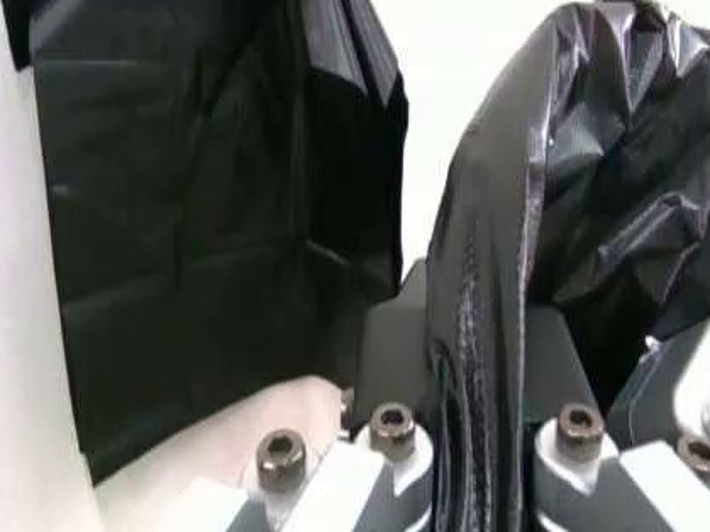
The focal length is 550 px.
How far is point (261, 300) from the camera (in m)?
0.500
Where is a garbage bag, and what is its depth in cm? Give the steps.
Position in the image: (199, 33)
Opposite edges: (48, 195), (403, 133)
Span in pixels = sqrt((403 - 48)**2 + (195 - 133)**2) = 360 px
Real span ~ 25.1 cm
Distance from the camera = focal length * real span / span in pixels = 550 * 25.1 / 360 = 38.3 cm
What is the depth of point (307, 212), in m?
0.502
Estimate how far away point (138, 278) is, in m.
0.418
